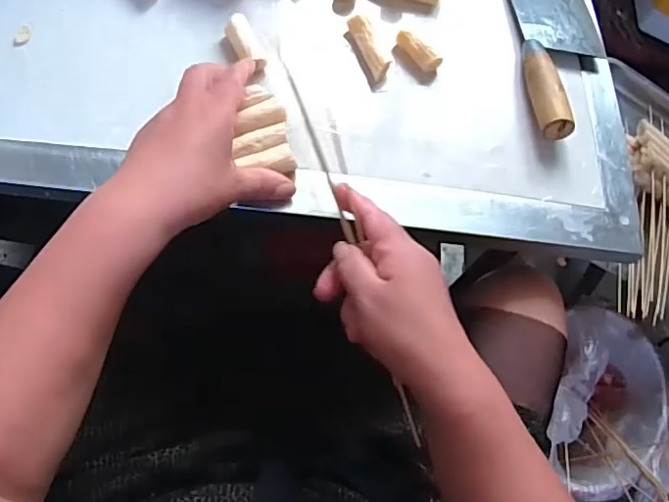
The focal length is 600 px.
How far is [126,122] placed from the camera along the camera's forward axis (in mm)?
456

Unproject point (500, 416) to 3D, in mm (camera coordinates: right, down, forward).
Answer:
(100, 98, 341)

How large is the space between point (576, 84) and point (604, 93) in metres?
0.035

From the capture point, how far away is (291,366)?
1053 millimetres

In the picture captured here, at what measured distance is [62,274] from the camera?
314 millimetres

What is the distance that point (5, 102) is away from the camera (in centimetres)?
44.5

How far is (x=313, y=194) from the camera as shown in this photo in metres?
0.459

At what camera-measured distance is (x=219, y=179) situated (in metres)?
0.379

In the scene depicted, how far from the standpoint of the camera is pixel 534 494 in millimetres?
329

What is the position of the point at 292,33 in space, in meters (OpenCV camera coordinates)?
(-0.035, -0.191, 0.506)

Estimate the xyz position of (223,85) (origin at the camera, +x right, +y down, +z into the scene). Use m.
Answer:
(-0.077, -0.116, 0.405)

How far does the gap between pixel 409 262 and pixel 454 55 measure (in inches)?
10.09

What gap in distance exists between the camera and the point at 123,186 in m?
0.344

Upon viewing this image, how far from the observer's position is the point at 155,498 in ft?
1.464
